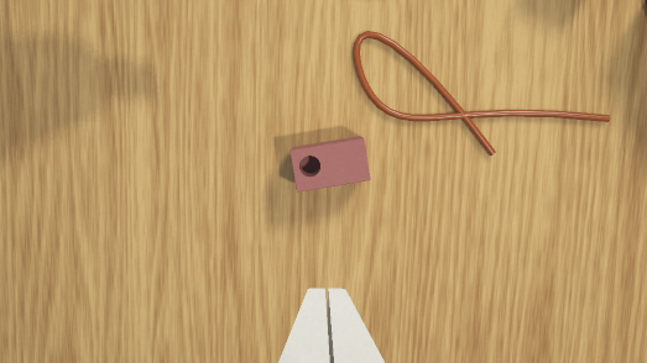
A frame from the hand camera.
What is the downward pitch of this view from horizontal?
82°
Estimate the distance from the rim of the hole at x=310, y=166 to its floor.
2.5 centimetres
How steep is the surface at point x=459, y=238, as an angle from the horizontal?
0°
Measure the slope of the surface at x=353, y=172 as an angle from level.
0°
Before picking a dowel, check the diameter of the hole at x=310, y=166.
1.8 centimetres
